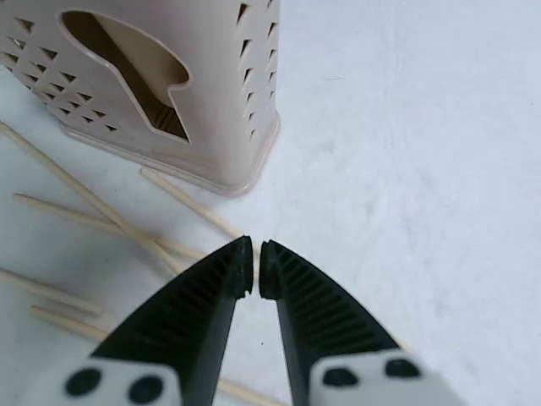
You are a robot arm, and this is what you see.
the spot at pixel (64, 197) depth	10.2 inches
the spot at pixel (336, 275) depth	9.4 inches
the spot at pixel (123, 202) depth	10.2 inches
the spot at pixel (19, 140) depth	10.8 inches
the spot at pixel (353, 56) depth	11.9 inches
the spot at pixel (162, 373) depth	2.9 inches
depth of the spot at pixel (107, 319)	9.0 inches
